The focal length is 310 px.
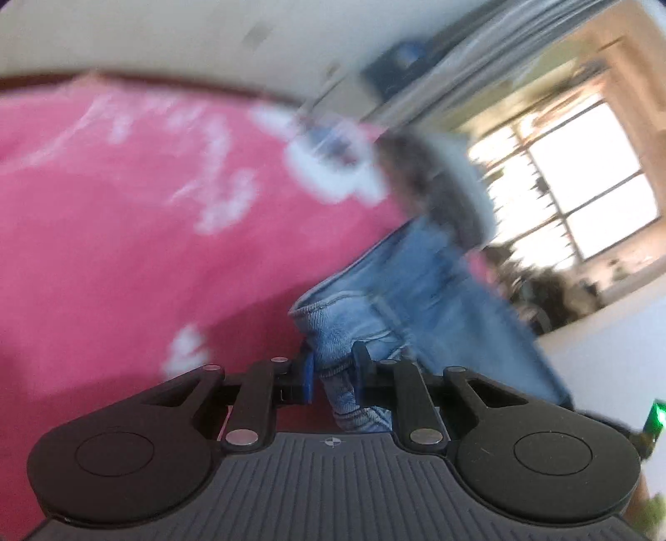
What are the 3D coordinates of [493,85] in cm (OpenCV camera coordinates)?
(87.2, -103.4, 131.7)

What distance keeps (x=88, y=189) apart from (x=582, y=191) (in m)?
3.898

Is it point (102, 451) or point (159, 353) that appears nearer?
point (102, 451)

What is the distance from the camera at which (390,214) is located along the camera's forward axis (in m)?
0.452

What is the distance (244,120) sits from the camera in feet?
0.987

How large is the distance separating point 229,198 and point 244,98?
1.255 m

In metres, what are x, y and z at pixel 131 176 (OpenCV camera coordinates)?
(-0.139, -0.066, 0.172)

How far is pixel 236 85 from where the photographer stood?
43.21 inches

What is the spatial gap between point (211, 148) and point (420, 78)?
1.441m

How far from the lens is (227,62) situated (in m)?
0.941

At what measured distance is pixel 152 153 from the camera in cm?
19.4

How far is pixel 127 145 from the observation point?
17.8cm

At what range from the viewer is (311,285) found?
0.266 meters

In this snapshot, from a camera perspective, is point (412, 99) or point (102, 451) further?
point (412, 99)

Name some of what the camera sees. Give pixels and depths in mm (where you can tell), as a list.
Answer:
- pink floral blanket (124,259): 150 mm
- jeans (419,299)

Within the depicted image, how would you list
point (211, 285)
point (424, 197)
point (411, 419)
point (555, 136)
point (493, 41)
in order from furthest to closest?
point (555, 136) > point (493, 41) > point (424, 197) > point (211, 285) > point (411, 419)

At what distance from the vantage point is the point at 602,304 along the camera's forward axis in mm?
1570

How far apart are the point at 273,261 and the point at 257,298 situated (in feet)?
0.128
